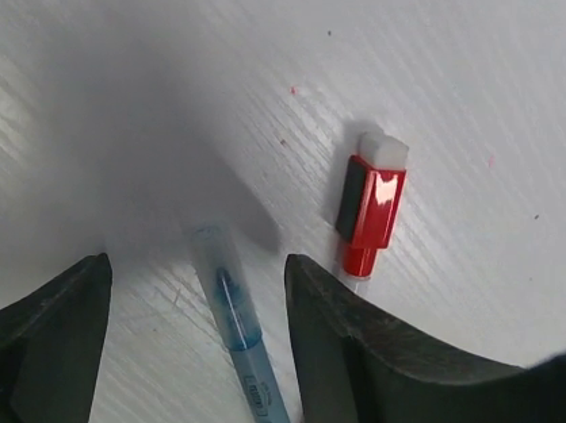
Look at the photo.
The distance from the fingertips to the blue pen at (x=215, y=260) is 0.007m.
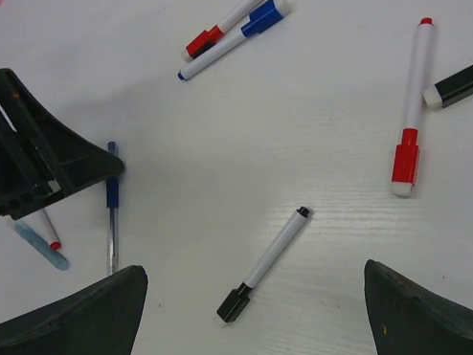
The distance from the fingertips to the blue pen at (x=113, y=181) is 0.265m.
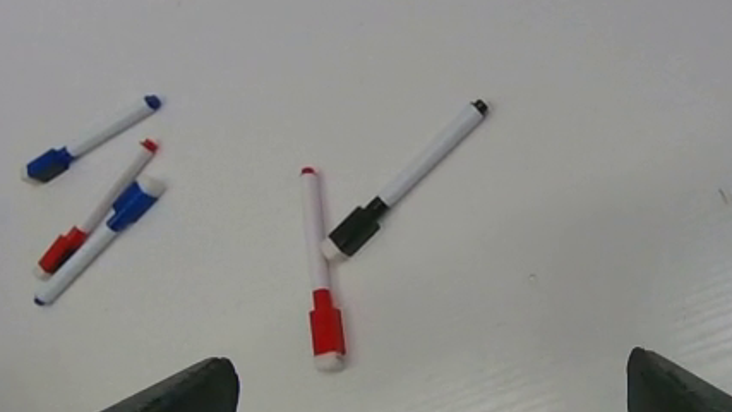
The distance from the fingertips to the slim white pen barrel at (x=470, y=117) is 0.218m.
